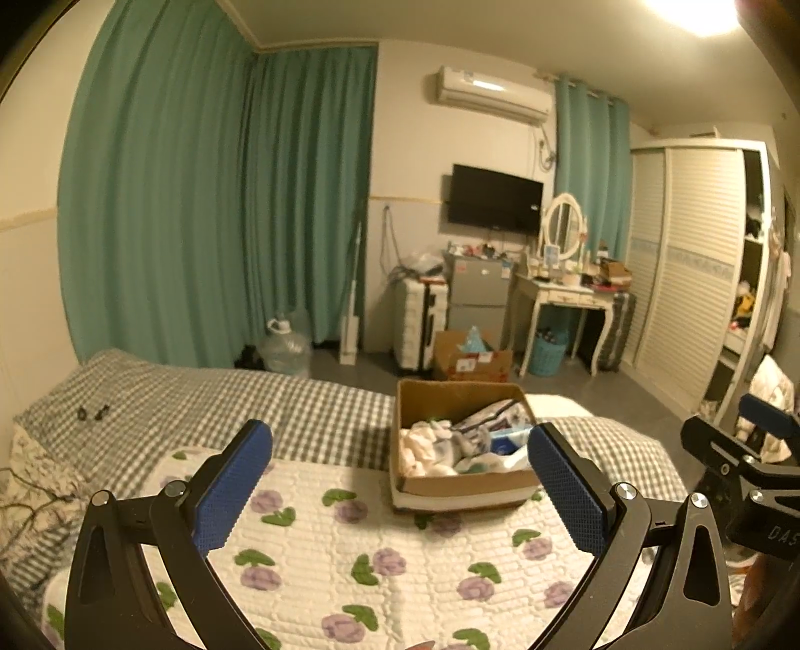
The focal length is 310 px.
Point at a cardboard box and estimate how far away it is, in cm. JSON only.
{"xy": [454, 364], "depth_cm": 165.5}
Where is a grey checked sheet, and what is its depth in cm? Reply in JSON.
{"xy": [162, 409], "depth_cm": 49.0}
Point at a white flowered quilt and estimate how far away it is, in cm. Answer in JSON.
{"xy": [320, 565], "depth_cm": 29.6}
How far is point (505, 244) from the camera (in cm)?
212.6
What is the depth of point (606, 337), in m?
2.014
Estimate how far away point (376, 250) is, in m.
2.110
